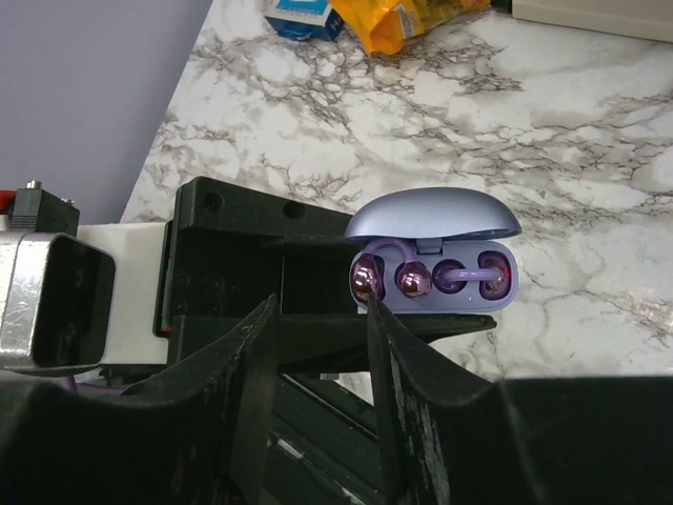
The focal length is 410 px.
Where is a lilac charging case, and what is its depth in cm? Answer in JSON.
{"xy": [452, 223], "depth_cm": 13.5}
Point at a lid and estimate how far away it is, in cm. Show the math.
Pixel: (426, 213)
Endpoints: (354, 215), (512, 212)
Apparent span = √((512 - 354)² + (215 - 212)²) = 158 px
True span ≈ 5.3 cm
Distance = focal length · true span / apparent span = 410 · 5.3 / 158 = 13.8 cm
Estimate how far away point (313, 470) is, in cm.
46.6
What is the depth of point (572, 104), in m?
0.41
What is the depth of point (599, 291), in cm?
37.3
